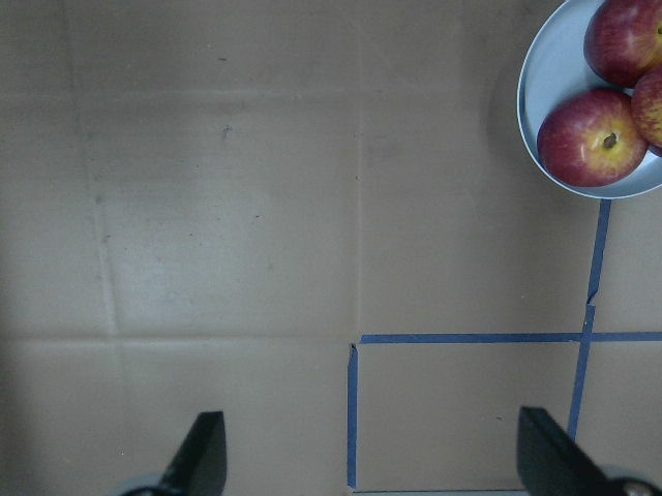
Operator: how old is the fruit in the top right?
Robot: Can't tell the fruit's age from a photo.
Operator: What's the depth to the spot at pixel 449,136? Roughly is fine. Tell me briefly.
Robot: 17 in or so.
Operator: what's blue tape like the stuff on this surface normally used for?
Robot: Masking or marking off areas
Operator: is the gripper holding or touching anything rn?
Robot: No, the jaws are open with nothing between them.
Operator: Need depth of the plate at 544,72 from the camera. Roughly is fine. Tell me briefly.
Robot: I'd say 16 in.
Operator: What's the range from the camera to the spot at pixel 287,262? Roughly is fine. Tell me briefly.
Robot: I'd say 18 in.
